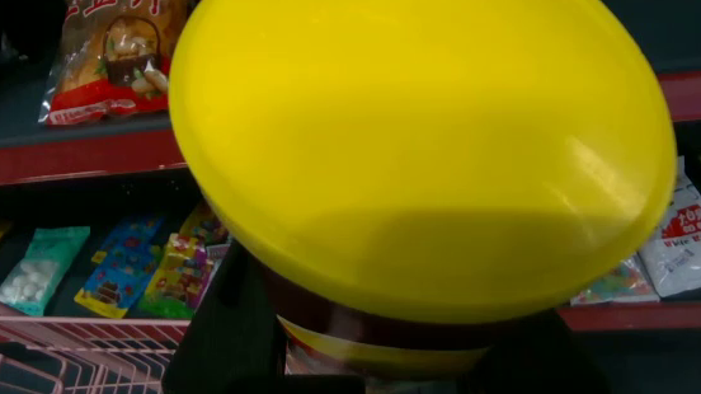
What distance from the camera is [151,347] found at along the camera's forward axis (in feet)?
1.807

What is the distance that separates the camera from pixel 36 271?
0.814 meters

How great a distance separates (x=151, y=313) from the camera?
0.699 m

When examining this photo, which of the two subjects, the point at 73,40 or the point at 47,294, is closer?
the point at 73,40

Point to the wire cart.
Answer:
[37,356]

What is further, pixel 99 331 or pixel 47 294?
pixel 47 294

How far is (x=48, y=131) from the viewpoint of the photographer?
433 millimetres

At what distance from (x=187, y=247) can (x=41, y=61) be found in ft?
1.268

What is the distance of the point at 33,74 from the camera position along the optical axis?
0.535 meters

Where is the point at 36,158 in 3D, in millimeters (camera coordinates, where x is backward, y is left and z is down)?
(-429, 341, -42)

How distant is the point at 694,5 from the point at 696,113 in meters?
0.140

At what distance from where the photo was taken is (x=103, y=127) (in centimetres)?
41.0

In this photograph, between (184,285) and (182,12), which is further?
(184,285)

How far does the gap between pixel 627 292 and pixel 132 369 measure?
0.768m

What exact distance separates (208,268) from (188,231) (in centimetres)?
10.5

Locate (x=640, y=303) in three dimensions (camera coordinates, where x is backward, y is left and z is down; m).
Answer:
(-0.634, -0.434, 0.159)

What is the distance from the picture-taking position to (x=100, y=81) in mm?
414

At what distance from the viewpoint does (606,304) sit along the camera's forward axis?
63.8 centimetres
